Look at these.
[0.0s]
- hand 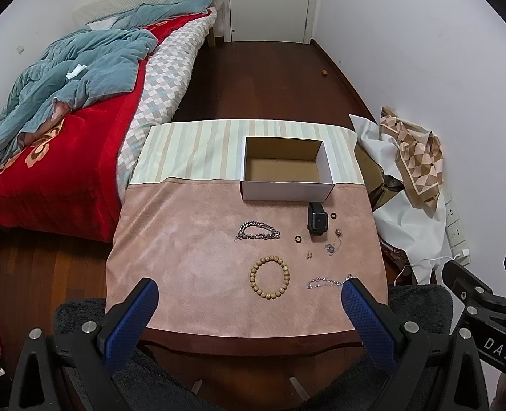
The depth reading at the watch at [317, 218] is 39.8 cm.
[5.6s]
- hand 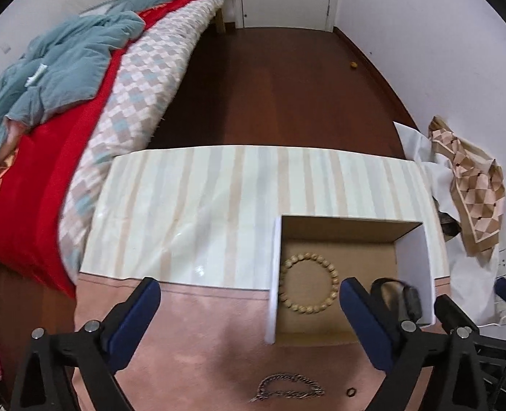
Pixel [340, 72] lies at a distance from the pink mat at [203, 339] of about 157.3 cm.
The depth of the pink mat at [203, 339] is 22.0 cm.
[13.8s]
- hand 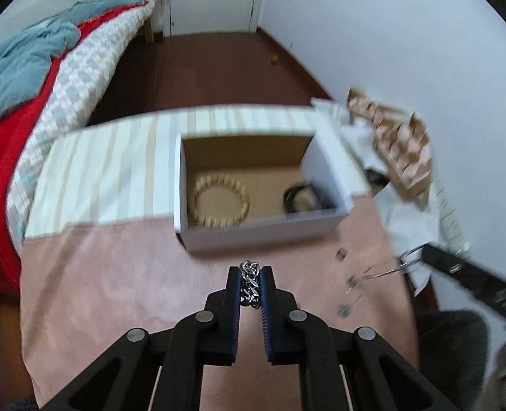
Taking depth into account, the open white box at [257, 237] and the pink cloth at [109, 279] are 18.4 cm apart.
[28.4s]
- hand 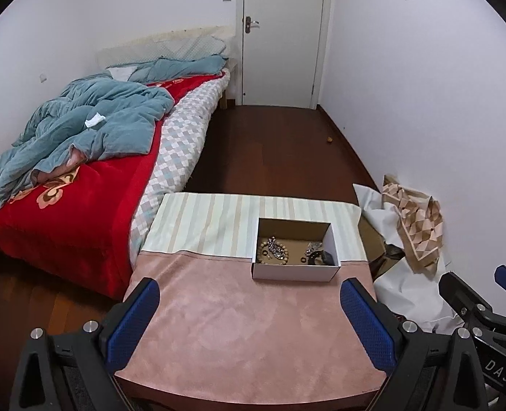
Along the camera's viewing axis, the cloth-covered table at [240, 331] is 38.4 cm out.
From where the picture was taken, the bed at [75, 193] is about 55.0 cm away.
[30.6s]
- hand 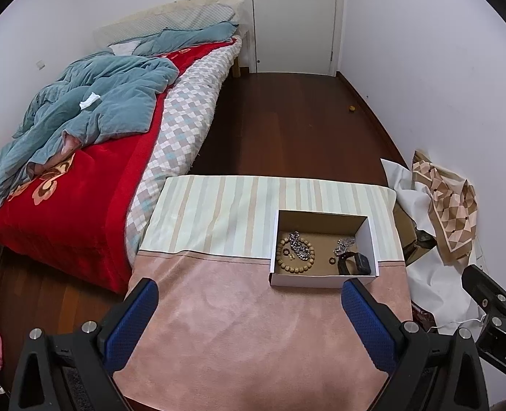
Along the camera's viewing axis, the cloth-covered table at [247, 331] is 33.3 cm out.
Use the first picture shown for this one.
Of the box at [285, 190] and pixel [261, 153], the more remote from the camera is pixel [261, 153].
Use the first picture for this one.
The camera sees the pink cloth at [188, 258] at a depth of 40.2 cm.
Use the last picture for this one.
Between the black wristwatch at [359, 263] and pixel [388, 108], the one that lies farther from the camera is pixel [388, 108].
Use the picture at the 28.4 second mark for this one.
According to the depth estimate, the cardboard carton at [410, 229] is 82.9 cm from the camera.
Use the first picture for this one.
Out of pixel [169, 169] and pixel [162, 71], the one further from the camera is pixel [162, 71].
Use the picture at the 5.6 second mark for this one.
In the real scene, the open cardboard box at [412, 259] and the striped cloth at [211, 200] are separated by 27.0 cm, point to point.
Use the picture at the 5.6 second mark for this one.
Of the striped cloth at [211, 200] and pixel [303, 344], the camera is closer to pixel [303, 344].
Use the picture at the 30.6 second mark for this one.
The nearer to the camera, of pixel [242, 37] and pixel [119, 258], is pixel [119, 258].
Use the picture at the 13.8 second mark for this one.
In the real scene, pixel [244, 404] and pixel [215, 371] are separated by 5.3 cm, point to point.
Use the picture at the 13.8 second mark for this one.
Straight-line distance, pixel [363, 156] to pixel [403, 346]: 66.9 cm.
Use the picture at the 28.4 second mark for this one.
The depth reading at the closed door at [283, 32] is 175.2 cm.
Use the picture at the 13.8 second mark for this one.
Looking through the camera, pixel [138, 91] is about 107.0 cm away.
